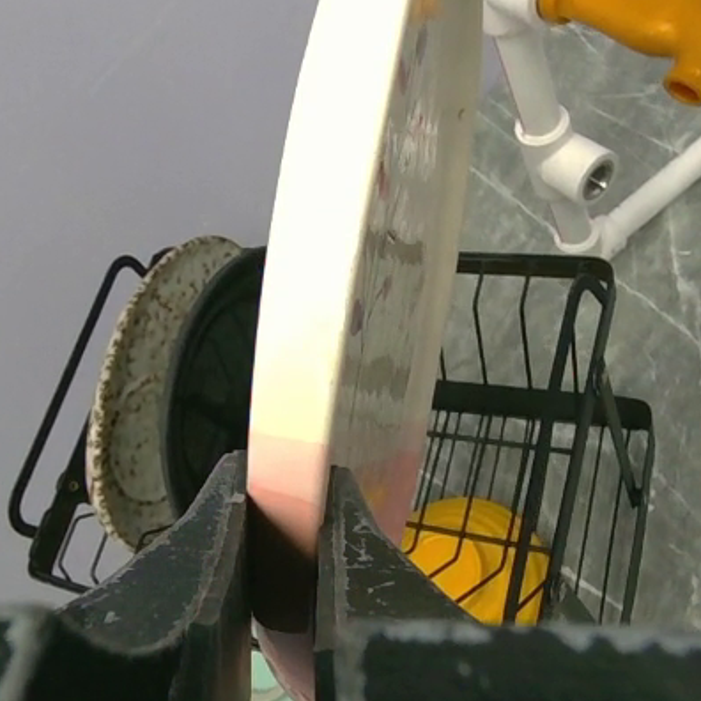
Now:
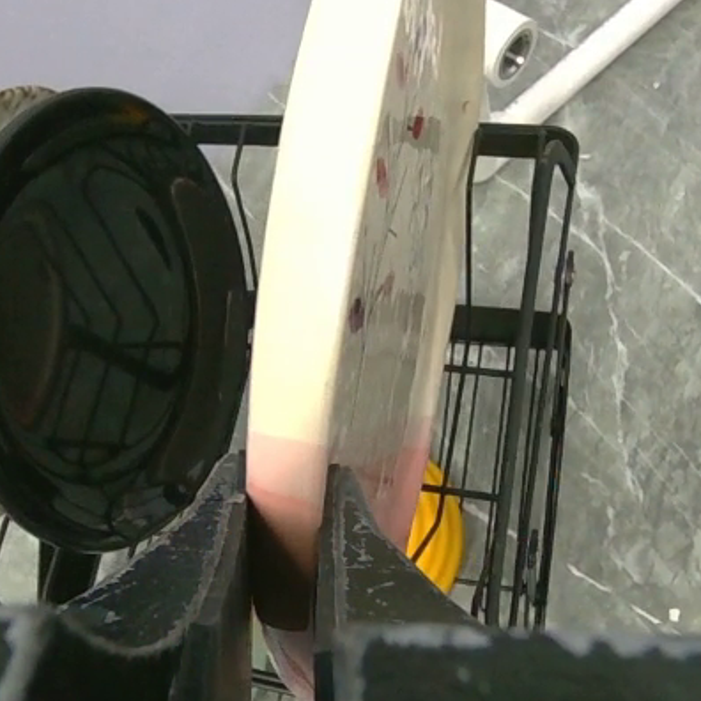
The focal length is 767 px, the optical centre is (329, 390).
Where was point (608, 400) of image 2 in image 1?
[697, 478]
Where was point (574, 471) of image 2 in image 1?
[661, 542]
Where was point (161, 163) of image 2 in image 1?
hidden
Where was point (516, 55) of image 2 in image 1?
[599, 180]
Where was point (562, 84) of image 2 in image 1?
[664, 188]
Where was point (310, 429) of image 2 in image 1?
moved
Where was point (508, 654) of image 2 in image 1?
on the gripper
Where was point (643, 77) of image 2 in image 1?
out of view
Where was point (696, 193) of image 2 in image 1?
out of view
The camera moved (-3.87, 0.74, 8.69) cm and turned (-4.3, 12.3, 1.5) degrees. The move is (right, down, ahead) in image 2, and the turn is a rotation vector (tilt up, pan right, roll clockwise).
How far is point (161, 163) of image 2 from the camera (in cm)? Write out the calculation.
In image 1: hidden, so can't triangulate
Depth ~ 27.1 cm
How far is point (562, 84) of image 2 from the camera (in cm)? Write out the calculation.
In image 1: (664, 188)
Lens distortion: small
Without the rotation = (664, 188) rotated by (4.3, -12.3, -1.5) degrees = (482, 134)
Shift in x = 482 - 562 = -80 px
Pixels from centre = 482 - 329 = 153 px
Depth = (focal length * move right - pixels from centre * move ahead) / shift = (767 * (-3.87) - 153 * 8.69) / (-80) = (-2968.29 - 1329.57) / (-80) = -4297.86 / (-80) = 53.7 cm
